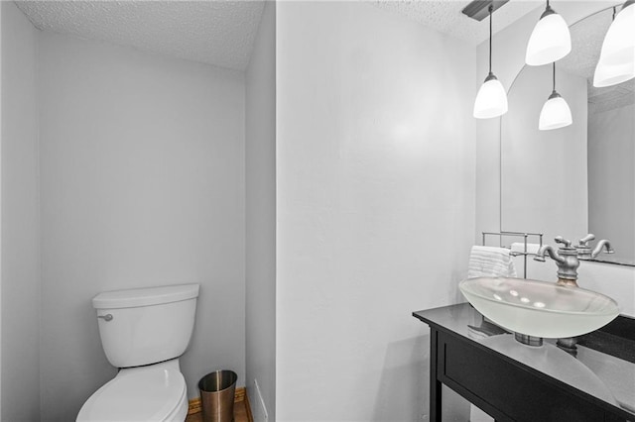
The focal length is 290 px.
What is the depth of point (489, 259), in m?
1.29
